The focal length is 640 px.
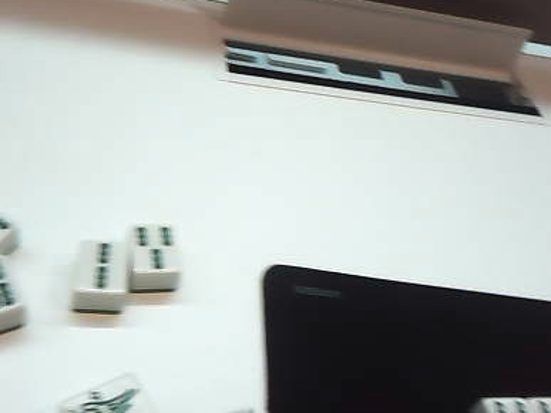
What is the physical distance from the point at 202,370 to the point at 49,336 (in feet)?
0.32

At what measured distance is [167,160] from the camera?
1.748 ft

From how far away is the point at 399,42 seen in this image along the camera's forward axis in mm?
761

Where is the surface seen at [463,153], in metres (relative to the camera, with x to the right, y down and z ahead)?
(0.190, -0.054, 0.659)

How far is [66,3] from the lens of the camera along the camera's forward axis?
0.66 metres

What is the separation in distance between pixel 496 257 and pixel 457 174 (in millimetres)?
104

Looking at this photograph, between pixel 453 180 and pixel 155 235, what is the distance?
31.1cm

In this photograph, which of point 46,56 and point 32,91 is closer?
point 32,91

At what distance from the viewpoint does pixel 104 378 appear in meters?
0.39

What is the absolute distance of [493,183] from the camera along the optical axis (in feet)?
2.08

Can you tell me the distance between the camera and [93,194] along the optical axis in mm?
485

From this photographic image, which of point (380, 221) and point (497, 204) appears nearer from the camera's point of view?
point (380, 221)

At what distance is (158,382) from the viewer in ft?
1.29

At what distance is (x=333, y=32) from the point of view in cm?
73.8

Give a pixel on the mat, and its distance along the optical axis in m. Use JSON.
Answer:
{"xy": [379, 375], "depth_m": 0.436}

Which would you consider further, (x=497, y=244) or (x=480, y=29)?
(x=480, y=29)

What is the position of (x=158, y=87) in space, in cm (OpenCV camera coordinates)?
(-10.9, -11.1, 60.1)

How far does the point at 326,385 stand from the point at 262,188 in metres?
0.18
